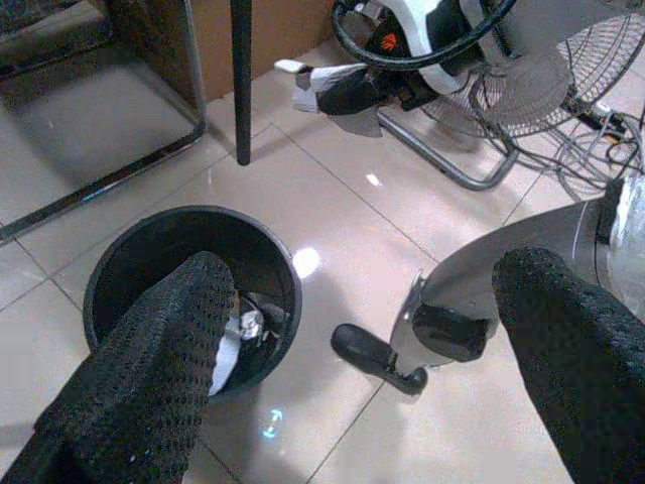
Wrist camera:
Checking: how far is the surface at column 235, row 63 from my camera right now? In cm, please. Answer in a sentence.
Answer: The range from the camera to the surface at column 235, row 63 is 69cm.
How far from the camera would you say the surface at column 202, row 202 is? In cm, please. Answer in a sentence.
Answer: From the lens, the surface at column 202, row 202 is about 84cm away.
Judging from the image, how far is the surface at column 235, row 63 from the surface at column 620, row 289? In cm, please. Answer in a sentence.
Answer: The distance of the surface at column 235, row 63 from the surface at column 620, row 289 is about 64cm.
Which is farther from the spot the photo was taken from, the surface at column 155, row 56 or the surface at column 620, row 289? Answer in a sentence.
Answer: Out of the surface at column 155, row 56 and the surface at column 620, row 289, the one further from the camera is the surface at column 155, row 56.
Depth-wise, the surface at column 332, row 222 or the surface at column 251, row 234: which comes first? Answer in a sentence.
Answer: For the surface at column 332, row 222 versus the surface at column 251, row 234, closer to the camera is the surface at column 251, row 234.
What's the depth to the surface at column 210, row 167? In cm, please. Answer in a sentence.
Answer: The range from the camera to the surface at column 210, row 167 is 88cm.
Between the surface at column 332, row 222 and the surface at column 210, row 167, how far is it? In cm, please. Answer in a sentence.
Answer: The surface at column 210, row 167 and the surface at column 332, row 222 sit about 29cm from each other.
